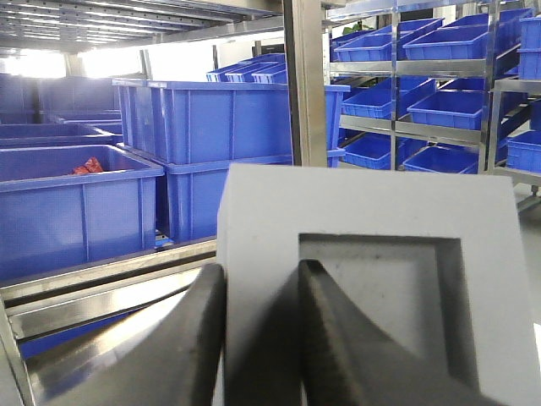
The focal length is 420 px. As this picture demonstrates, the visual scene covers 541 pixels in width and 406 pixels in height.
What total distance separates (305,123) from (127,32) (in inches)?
38.43

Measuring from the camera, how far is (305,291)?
107 mm

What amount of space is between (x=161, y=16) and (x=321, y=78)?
52.9cm

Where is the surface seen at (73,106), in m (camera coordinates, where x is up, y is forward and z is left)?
(0.370, 2.029, 0.911)

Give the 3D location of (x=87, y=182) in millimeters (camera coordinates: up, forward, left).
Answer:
(2, 713, 296)

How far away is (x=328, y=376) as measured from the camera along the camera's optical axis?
0.085 meters

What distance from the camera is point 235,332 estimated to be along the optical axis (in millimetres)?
106

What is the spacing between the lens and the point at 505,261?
116 mm

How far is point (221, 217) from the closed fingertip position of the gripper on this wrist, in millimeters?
25

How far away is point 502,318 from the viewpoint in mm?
112

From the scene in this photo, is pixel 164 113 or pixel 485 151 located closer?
pixel 164 113

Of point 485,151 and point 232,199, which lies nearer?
point 232,199

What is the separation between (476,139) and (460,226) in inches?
107.50

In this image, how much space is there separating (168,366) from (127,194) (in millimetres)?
739

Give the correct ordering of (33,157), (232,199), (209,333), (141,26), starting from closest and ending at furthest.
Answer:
(209,333) < (232,199) < (33,157) < (141,26)

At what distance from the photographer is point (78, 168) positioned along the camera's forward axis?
1.004m

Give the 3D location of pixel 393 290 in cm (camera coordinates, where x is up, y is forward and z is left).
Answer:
(-3.0, 11.9, -3.7)

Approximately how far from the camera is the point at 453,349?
114mm

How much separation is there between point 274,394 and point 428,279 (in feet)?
0.177

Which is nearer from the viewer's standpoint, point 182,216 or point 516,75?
point 182,216

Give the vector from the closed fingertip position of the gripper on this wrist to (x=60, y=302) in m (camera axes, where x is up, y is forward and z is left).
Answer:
(-0.157, 0.541, 0.317)

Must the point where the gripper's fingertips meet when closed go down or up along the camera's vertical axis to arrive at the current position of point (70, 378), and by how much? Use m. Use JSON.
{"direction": "down", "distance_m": 0.238}

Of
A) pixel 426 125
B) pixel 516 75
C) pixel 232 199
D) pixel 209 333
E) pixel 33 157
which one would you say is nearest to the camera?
pixel 209 333

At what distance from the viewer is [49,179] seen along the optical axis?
2.216 feet

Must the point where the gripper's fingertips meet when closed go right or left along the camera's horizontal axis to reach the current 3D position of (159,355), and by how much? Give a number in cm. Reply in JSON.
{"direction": "left", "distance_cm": 1.8}

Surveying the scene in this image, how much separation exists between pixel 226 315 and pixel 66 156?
997 millimetres

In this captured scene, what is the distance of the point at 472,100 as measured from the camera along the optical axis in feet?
9.127
